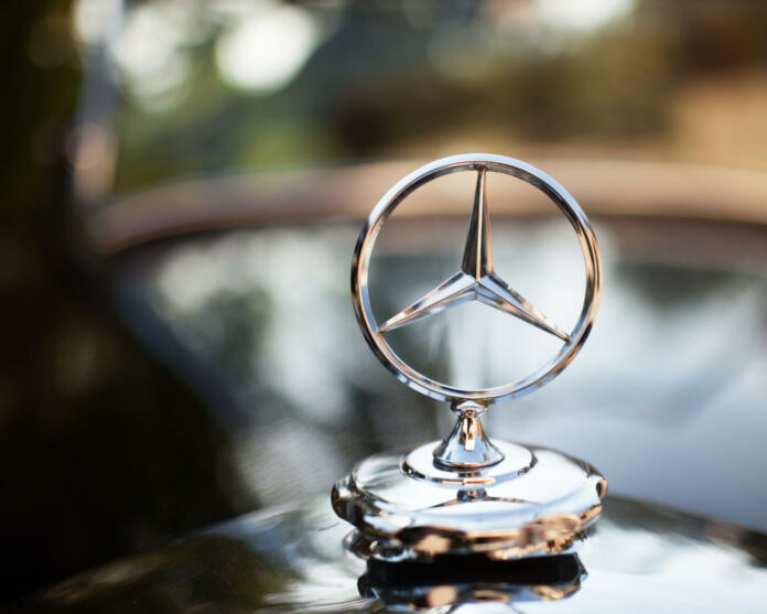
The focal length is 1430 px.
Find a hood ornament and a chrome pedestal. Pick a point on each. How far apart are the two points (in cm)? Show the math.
Hood ornament: at (467, 462), depth ≈ 44.3 cm
Chrome pedestal: at (471, 501), depth ≈ 42.7 cm
Offset in the image plane ≈ 1.0 cm
Depth offset = 44.3 - 42.7 = 1.6 cm
Total distance = √(offset in the image plane² + depth offset²) = √(1.0² + 1.6²) = 1.9 cm
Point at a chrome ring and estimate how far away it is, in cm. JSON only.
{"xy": [398, 200], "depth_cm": 44.1}
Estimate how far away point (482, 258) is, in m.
0.464
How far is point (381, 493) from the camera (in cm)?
43.6
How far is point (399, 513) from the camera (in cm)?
42.5
